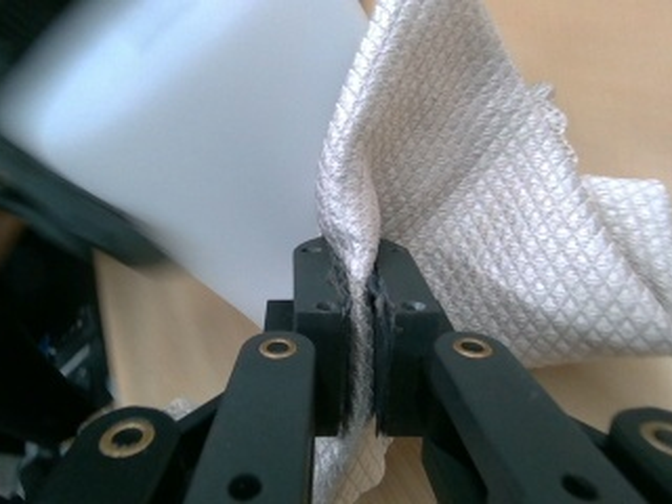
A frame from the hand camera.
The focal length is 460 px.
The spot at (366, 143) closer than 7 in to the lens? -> yes
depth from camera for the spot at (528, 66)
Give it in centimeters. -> approx. 20.7 cm
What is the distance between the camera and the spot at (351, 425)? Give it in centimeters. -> approx. 8.5 cm
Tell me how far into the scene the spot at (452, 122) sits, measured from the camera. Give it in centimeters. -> approx. 10.7 cm
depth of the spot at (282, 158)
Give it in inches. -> approx. 3.9 in
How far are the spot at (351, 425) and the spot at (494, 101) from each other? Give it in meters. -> approx. 0.077 m
